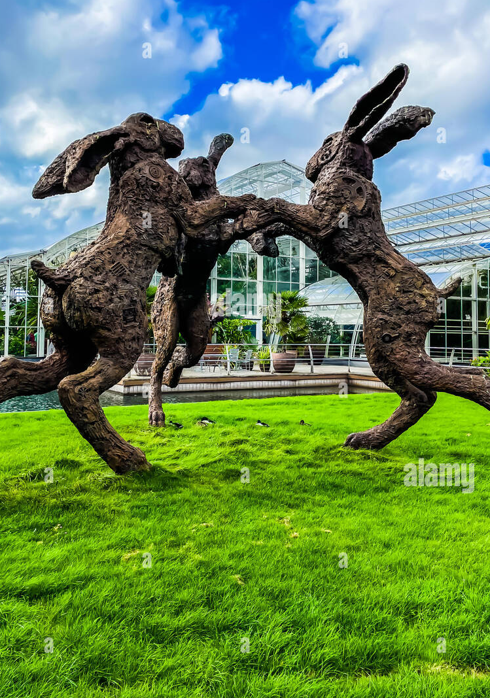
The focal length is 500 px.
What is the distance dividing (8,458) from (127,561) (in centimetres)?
256

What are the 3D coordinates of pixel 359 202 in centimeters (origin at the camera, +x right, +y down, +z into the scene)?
(101, -130, 438)

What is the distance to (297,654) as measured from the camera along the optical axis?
6.21 feet

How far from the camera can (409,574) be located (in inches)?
101

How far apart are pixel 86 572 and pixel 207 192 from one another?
3765mm

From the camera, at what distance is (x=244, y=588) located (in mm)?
2374

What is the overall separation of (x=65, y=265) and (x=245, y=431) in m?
3.16

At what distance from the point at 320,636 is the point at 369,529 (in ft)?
4.18

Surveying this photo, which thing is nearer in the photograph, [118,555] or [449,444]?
[118,555]

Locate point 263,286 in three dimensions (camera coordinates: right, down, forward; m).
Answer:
(0.91, -3.11, 24.53)

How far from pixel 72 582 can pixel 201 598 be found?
25.2 inches

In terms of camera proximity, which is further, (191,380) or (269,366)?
(269,366)

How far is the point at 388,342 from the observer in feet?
13.8

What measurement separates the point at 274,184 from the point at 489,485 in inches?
862

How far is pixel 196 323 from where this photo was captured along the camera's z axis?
555 cm

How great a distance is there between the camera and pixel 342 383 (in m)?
13.3

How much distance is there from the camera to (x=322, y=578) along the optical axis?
2.50 metres

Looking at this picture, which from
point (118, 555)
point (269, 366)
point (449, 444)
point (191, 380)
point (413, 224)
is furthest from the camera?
point (413, 224)

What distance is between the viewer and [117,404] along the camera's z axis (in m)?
10.7

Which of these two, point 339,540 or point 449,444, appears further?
point 449,444

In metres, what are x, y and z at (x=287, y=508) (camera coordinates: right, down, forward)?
(0.30, 1.13, 3.59)

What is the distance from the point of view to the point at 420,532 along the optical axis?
313 cm

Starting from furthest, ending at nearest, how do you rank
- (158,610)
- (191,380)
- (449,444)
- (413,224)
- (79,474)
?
1. (413,224)
2. (191,380)
3. (449,444)
4. (79,474)
5. (158,610)
